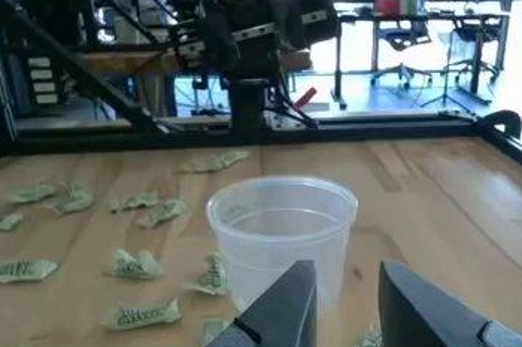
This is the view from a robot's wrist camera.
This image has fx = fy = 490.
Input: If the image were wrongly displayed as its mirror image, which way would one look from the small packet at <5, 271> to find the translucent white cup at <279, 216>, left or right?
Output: left
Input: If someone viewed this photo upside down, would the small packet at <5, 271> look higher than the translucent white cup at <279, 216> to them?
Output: yes
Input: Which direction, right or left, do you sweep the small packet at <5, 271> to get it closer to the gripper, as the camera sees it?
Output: right
